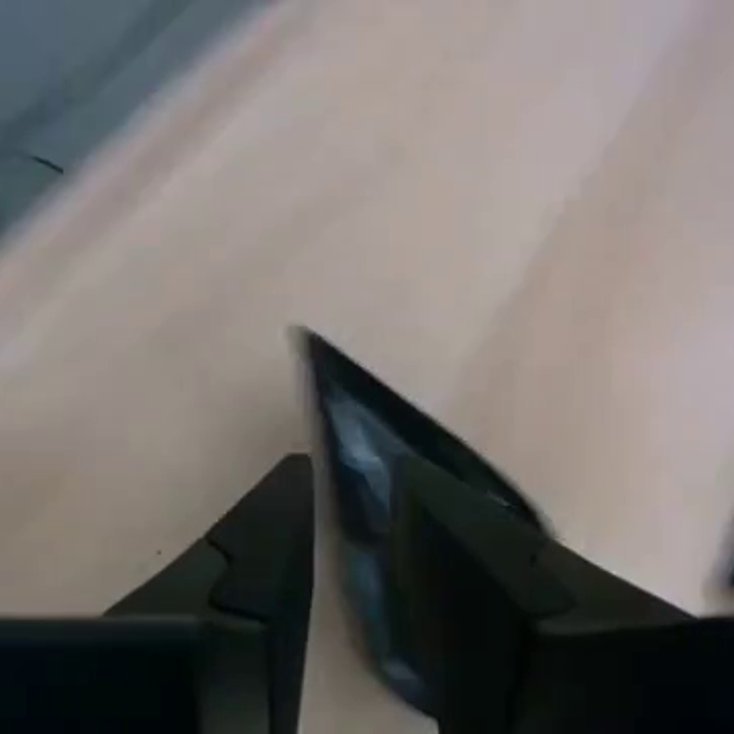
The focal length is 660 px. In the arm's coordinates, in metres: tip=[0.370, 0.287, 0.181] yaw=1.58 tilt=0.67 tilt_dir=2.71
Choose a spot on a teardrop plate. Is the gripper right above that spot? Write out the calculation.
Teardrop plate: at (357, 508)
Where the gripper would land: (321, 496)
Offset right in the image ≈ 0.007 m
Offset up in the image ≈ -0.003 m
Image right, in the arm's axes = (cos(yaw), sin(yaw)) = (cos(1.58), sin(1.58)) = (-0.009, 1.000)
Image up, in the arm's axes = (-sin(yaw), cos(yaw)) = (-1.000, -0.009)
Move = offset right · image right + offset up · image up = 0.007 · (-0.009, 1.000) + (-0.003) · (-1.000, -0.009) = (0.003, 0.007) m
Target = tip + move = (0.370, 0.287) + (0.003, 0.007) = (0.373, 0.294) m
Distance to move = √(0.003² + 0.007²) = 0.008 m
Lined up (within 0.02 m)? 0.008 < 0.02, so yes
